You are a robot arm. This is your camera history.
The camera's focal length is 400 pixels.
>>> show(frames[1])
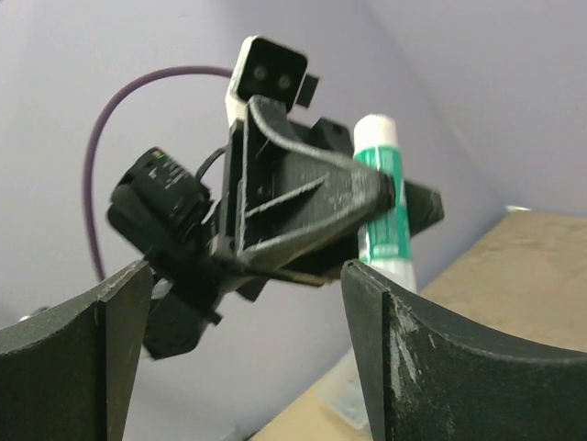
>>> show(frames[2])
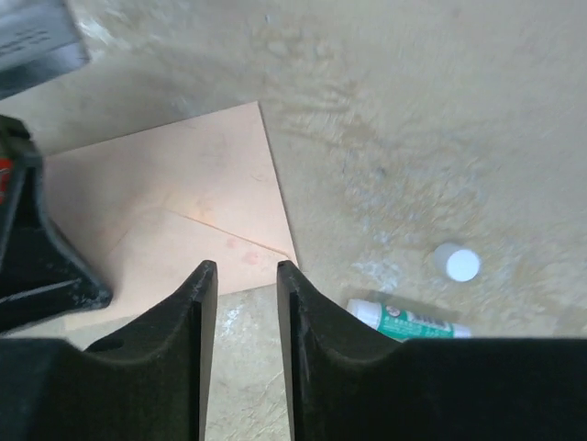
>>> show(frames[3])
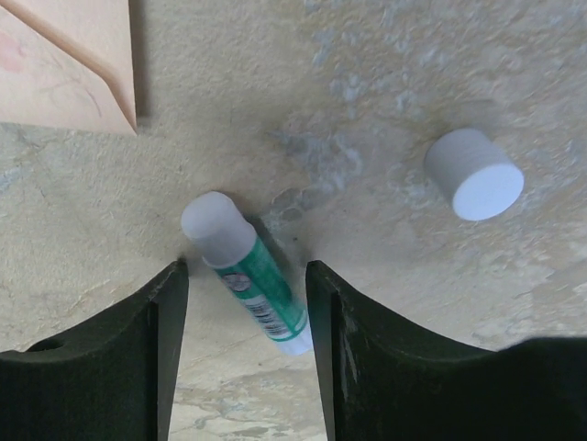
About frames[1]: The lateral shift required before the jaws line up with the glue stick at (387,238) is 0.052 meters to the right.
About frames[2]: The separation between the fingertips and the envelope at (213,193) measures 0.114 meters.
